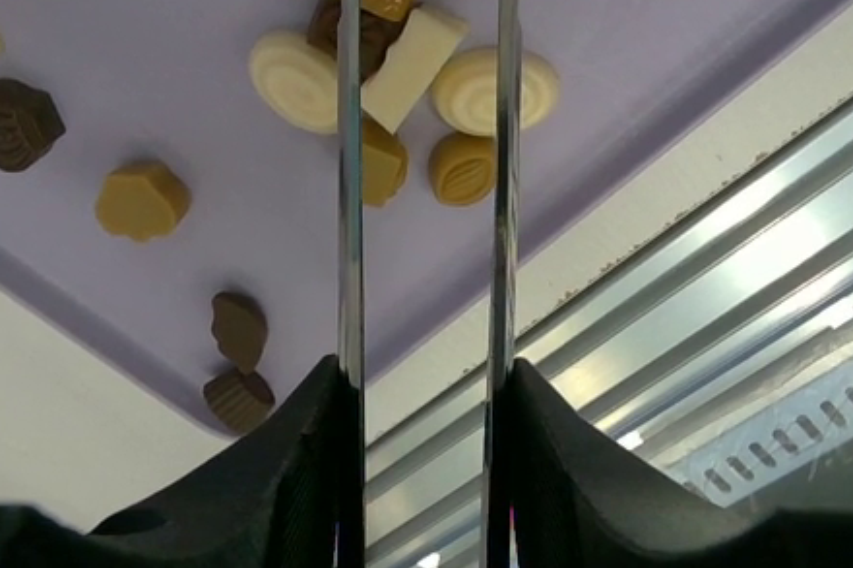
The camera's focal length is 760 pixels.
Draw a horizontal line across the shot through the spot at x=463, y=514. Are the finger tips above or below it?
above
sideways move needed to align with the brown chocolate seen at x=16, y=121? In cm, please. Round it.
left 13 cm
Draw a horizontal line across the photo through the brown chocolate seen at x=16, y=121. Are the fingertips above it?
no
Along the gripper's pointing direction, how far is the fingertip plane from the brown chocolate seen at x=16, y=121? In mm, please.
~108 mm
